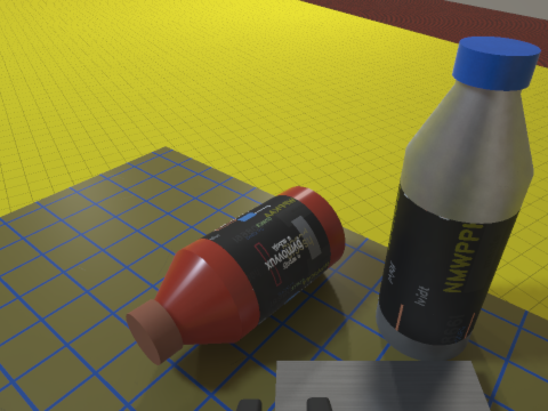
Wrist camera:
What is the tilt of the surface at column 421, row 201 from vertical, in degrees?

0 deg

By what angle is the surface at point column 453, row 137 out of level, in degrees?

65 deg

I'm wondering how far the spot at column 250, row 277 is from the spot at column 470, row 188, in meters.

0.115 meters

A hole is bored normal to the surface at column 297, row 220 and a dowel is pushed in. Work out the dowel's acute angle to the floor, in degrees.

64 deg

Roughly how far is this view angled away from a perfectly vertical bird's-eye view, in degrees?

55 deg

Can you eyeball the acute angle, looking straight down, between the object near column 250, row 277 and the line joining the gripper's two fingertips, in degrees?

46 deg

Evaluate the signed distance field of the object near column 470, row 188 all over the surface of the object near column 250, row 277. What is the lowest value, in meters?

0.031 meters

